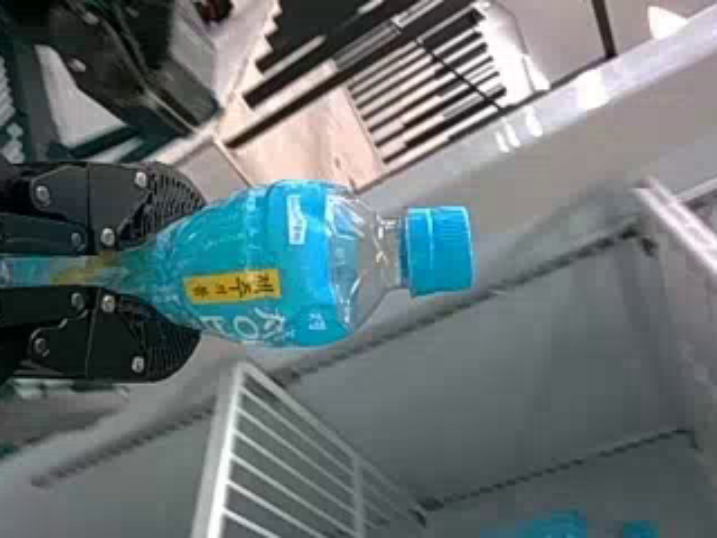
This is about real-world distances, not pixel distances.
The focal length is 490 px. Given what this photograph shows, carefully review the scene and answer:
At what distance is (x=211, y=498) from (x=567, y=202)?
269 mm

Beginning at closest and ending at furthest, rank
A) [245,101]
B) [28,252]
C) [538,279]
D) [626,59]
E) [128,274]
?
1. [28,252]
2. [128,274]
3. [626,59]
4. [538,279]
5. [245,101]

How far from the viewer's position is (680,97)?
0.258 metres

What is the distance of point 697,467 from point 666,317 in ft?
0.695

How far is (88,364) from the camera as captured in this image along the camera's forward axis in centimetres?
13.5

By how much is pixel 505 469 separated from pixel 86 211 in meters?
0.489

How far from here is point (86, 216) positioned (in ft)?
0.442

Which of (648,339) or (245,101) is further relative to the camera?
(245,101)

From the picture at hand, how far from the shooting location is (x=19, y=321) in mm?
115

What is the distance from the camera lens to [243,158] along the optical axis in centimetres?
116.3

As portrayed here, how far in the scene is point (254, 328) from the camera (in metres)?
0.137

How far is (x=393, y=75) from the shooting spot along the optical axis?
12.107 ft

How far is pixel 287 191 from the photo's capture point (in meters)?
0.134

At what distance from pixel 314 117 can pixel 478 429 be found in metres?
1.788

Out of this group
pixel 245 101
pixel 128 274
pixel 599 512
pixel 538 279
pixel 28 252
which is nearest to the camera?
pixel 28 252

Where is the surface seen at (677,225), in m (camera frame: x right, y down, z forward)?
(0.153, -0.021, 0.233)

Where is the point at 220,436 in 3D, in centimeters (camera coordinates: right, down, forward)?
(-8.6, 10.4, 30.1)

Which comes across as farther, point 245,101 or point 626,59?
point 245,101

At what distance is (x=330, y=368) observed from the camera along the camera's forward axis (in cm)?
37.8

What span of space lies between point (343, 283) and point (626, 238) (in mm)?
247

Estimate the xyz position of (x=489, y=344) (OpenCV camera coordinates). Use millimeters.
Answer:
(99, 57, 371)

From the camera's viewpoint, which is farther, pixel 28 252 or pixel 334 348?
pixel 334 348

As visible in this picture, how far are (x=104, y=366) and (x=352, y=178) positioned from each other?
2.106 m
